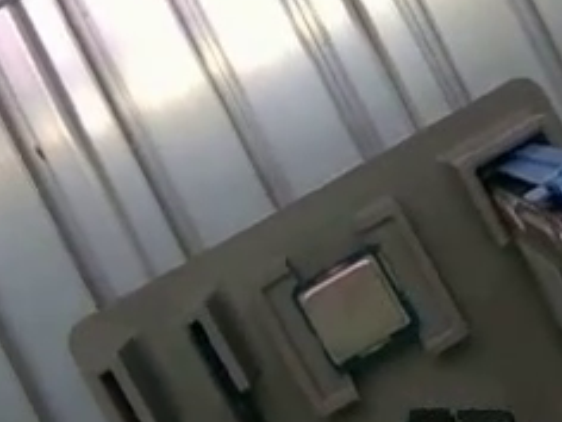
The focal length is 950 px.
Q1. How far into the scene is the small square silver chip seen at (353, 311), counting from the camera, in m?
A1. 0.351 m

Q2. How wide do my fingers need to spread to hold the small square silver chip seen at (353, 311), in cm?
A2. 3.4 cm

